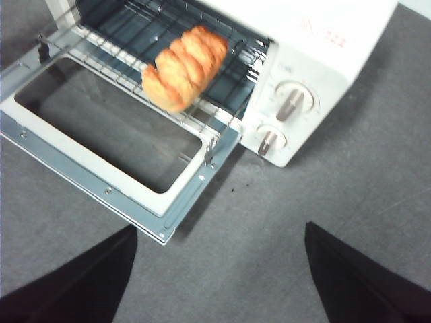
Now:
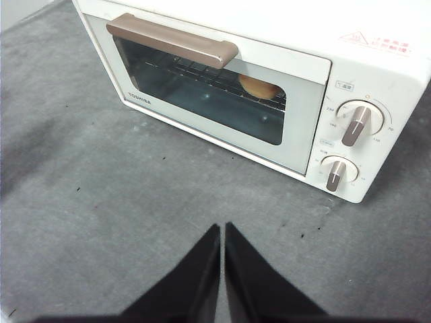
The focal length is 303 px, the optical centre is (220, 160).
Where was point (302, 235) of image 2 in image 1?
[232, 190]
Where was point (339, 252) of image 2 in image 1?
[261, 206]
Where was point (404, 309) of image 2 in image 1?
[304, 255]
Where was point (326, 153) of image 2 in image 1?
[262, 122]
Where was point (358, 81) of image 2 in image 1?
[297, 67]
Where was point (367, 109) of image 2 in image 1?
[301, 93]
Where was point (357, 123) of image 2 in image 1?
[290, 104]
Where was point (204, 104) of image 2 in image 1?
[153, 49]
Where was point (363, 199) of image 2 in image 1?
[287, 164]
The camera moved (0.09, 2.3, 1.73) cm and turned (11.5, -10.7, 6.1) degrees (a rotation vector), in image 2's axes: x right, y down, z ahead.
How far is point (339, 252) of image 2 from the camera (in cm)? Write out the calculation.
Match in image 1: (261, 206)
Lens distortion: small
Without the rotation = (261, 206) rotated by (-11.5, 10.7, -6.1) degrees = (333, 267)
Disparity in y = 267 - 252 = 15 px
Pixels from centre = 267 - 160 = 107 px
Depth = (focal length * move down - pixels from centre * move ahead) / disparity = (303 * 2.3 - 107 * 1.73) / 15 = (696.9 - 185.11) / 15 = 511.79 / 15 = 34.1 cm
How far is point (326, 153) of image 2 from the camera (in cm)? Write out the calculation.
Match in image 1: (262, 122)
Lens distortion: small
Without the rotation = (262, 122) rotated by (-11.5, 10.7, -6.1) degrees = (320, 175)
Disparity in y = 175 - 153 = 22 px
Pixels from centre = 175 - 160 = 15 px
Depth = (focal length * move down - pixels from centre * move ahead) / disparity = (303 * 2.3 - 15 * 1.73) / 22 = (696.9 - 25.95) / 22 = 670.95 / 22 = 30.5 cm
